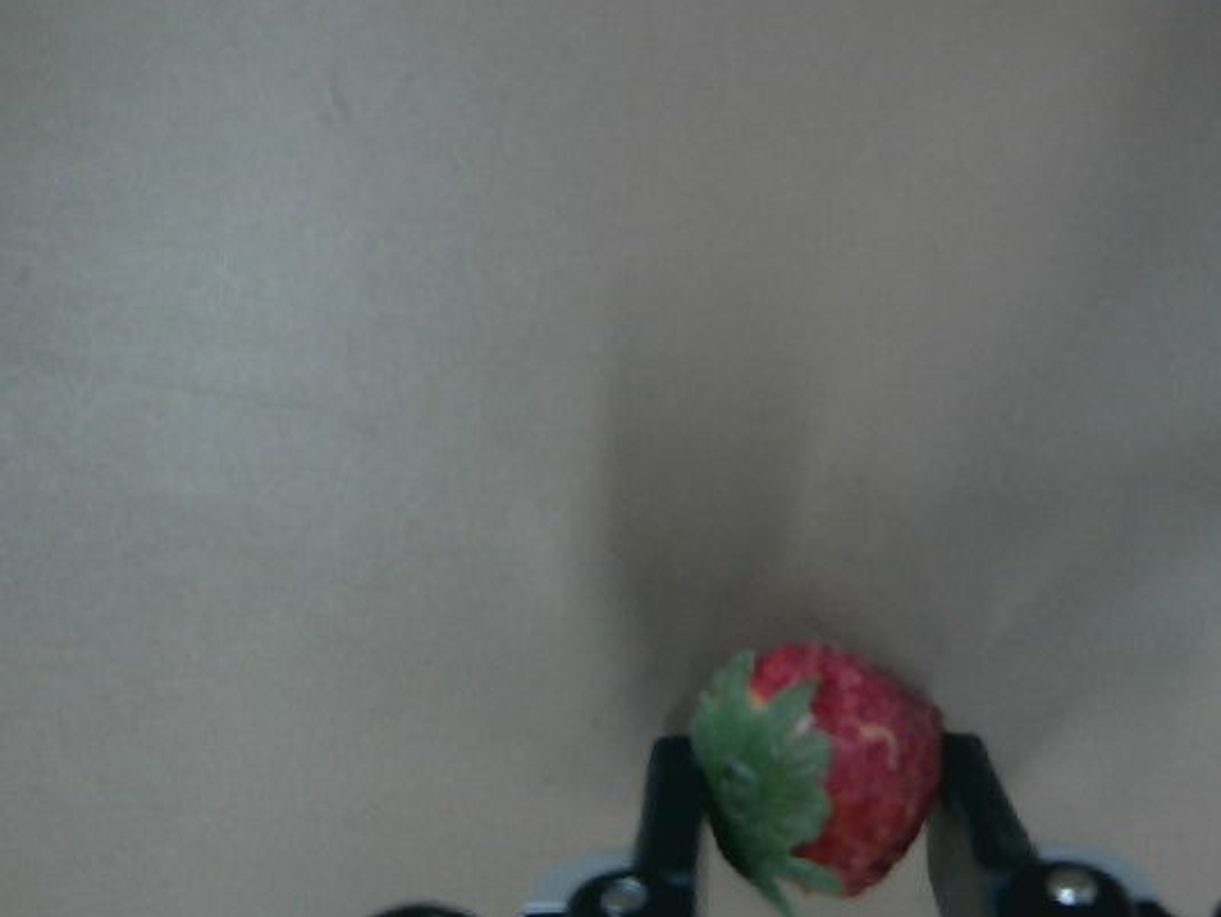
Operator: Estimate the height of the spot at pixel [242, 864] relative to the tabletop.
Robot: About 0.000 m.
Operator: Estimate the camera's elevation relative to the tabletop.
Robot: About 0.121 m.
